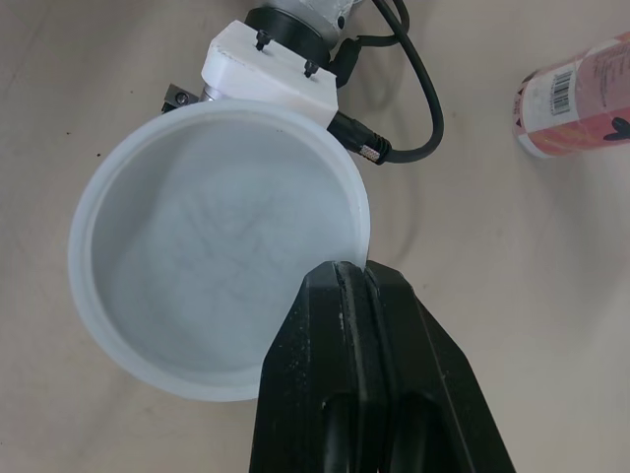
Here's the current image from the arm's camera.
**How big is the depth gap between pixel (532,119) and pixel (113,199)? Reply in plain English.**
Along the viewing axis, pixel (532,119) lies beyond pixel (113,199) by 20.7 centimeters.

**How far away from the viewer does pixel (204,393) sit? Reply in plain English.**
Pixel (204,393) lies at roughly 9.0 centimeters from the camera.

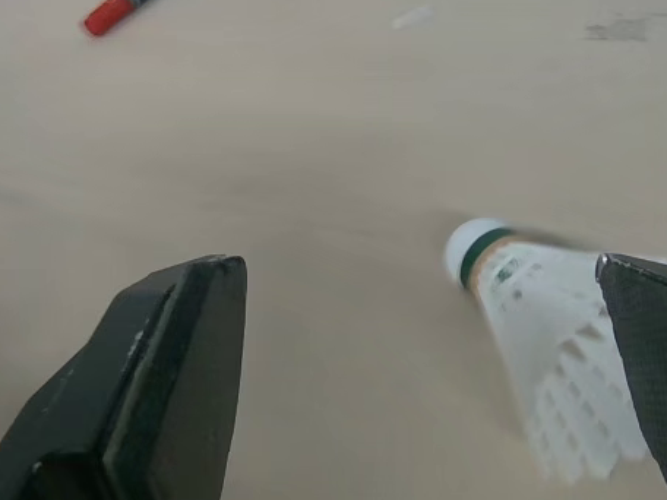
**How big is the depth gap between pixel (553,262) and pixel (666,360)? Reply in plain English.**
Along the viewing axis, pixel (553,262) lies beyond pixel (666,360) by 8.8 centimeters.

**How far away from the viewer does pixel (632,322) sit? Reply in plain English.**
Pixel (632,322) lies at roughly 9.0 centimeters from the camera.

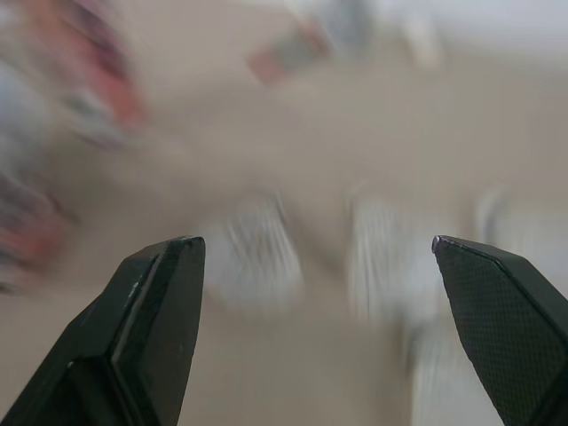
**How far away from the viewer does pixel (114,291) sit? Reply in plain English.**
Pixel (114,291) lies at roughly 6.5 centimeters from the camera.

